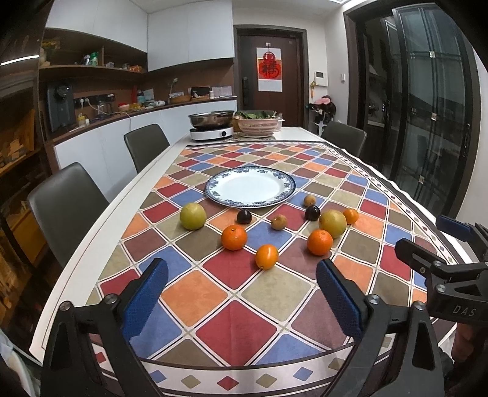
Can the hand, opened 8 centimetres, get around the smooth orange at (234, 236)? Yes.
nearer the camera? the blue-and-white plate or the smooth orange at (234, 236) The smooth orange.
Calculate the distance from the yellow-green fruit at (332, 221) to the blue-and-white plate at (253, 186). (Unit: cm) 23 centimetres.
